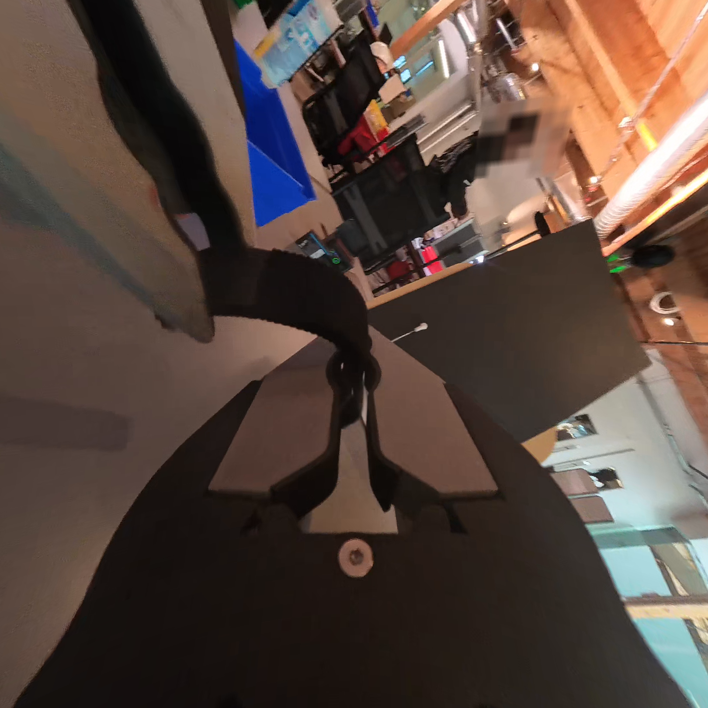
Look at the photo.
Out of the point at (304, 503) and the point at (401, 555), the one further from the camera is the point at (304, 503).
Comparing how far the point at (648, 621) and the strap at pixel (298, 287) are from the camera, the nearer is the strap at pixel (298, 287).
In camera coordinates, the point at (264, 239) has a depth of 18.4 inches.
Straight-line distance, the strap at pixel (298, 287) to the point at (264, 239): 16.9 inches.
